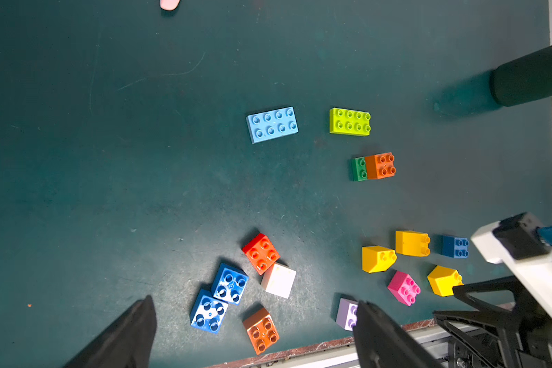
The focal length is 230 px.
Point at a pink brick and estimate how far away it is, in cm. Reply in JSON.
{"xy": [403, 286], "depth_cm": 33.7}
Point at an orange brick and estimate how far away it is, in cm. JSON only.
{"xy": [262, 332], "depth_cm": 27.3}
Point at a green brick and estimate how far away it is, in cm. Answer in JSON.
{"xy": [359, 174], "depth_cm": 32.8}
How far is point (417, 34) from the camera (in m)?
0.385
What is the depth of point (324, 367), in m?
0.317
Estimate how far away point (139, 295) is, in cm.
24.3
